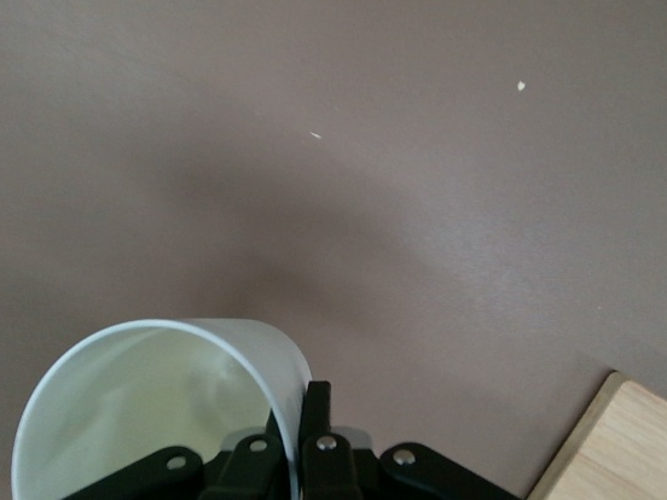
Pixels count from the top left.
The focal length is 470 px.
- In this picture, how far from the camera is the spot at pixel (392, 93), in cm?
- ~28.2 cm
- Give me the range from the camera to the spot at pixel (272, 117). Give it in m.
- ~0.288 m
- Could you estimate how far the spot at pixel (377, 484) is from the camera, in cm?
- ~11.0 cm
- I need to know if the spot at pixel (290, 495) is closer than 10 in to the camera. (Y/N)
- Y
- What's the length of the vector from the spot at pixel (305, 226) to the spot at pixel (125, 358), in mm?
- ~145 mm
